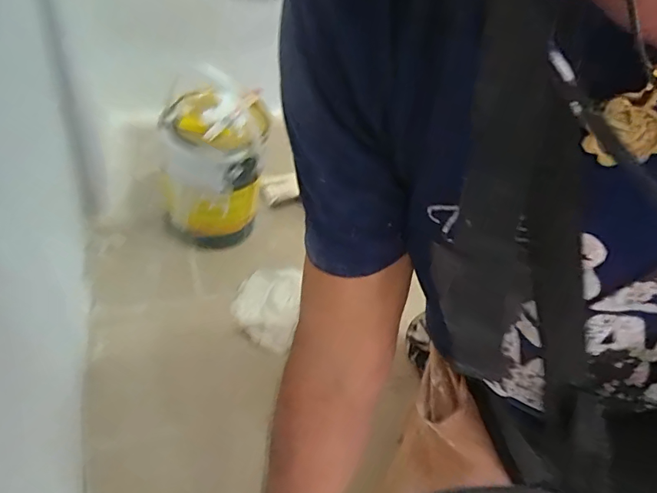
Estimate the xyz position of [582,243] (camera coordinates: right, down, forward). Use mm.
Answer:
(102, -1, 194)

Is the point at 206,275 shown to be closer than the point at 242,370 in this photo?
No

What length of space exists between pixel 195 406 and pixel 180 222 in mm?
286

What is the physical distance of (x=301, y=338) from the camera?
0.346 meters

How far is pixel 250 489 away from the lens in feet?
1.959

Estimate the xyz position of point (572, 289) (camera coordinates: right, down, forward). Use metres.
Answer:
(0.104, 0.018, 0.206)

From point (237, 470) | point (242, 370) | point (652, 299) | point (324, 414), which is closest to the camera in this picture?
point (652, 299)

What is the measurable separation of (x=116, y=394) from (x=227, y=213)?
298 millimetres

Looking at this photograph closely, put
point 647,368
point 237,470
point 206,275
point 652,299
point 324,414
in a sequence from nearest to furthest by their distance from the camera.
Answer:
point 652,299 < point 647,368 < point 324,414 < point 237,470 < point 206,275

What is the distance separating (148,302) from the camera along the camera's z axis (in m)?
0.698

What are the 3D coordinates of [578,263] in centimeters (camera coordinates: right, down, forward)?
(10.3, 0.7, 19.9)

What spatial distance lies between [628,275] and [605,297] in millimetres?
13

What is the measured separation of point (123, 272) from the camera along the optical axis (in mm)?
740

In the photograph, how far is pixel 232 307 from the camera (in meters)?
0.733

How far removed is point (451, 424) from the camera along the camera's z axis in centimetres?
39.4

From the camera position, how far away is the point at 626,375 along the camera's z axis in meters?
0.238

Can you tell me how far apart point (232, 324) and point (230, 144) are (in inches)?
10.78

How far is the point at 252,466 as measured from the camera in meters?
0.614

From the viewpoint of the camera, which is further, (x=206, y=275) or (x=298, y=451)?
(x=206, y=275)

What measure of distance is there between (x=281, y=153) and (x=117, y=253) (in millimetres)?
348

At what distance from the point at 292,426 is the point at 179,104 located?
20.50 inches

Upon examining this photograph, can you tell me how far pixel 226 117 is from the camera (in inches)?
26.67
